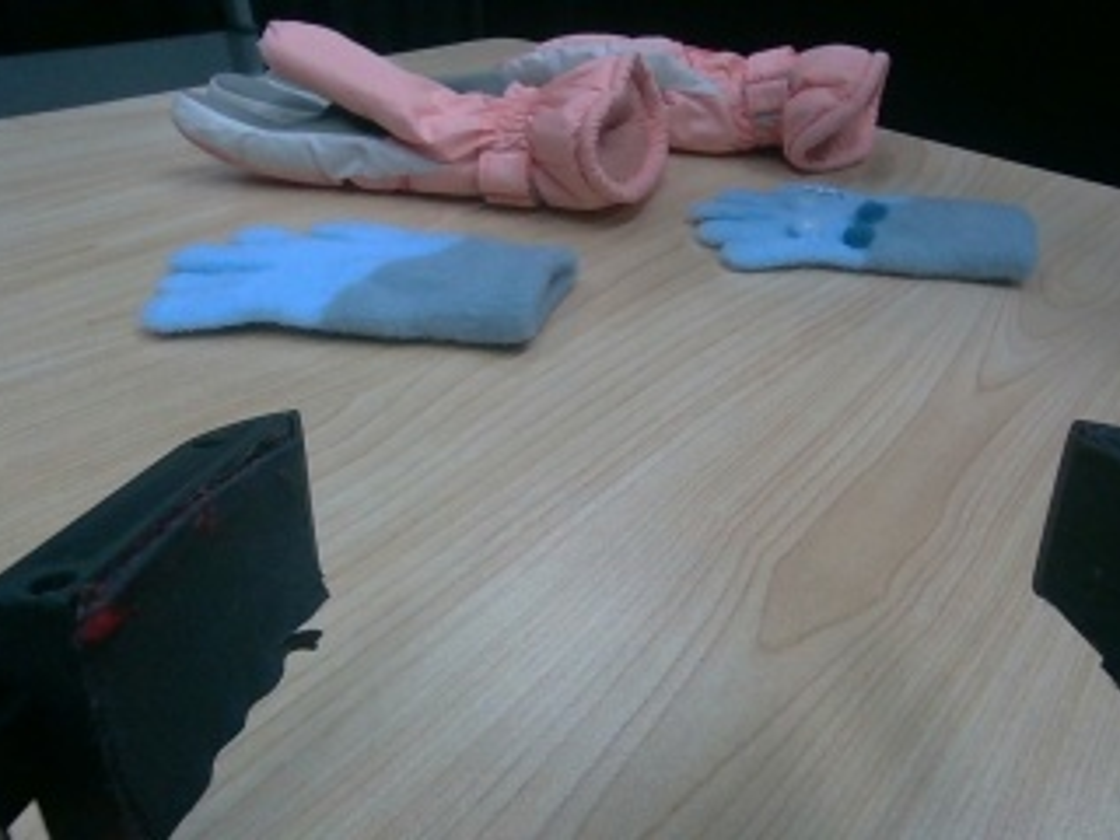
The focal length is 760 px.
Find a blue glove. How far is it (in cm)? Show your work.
Location: (789, 225)
Edge pixels: (697, 223), (1033, 240)
Size in the image = √((1033 − 697)² + (240 − 223)²) = 336 px
Real size ≈ 12.9 cm
Depth = focal length × real size / size in the image = 760 × 12.9 / 336 = 29.2 cm
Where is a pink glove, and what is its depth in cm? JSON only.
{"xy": [558, 145], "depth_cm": 28.9}
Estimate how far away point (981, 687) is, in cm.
14.7
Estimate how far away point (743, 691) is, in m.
0.14
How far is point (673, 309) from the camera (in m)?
0.26
